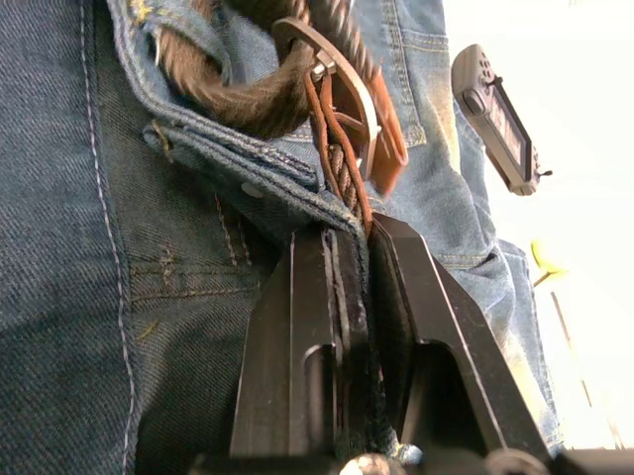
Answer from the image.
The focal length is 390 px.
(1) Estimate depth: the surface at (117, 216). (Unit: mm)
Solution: 97
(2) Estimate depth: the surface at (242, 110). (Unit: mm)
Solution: 94
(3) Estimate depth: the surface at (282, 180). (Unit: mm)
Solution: 79
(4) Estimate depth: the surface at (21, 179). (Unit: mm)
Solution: 85
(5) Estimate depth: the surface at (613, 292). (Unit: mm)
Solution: 541
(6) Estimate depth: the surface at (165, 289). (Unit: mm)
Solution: 101
